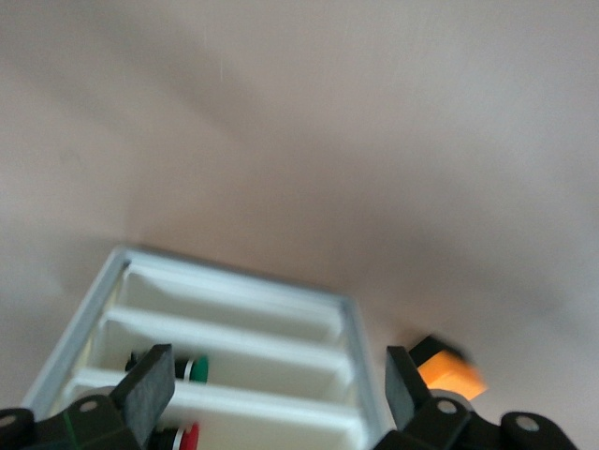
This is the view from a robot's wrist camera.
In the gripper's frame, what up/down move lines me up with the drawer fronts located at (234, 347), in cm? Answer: Move 7.7 centimeters down.
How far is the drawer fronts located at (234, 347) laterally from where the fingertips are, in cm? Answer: Something like 6.0 centimeters to the left.
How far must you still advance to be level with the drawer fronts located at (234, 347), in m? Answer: 0.201 meters or so.
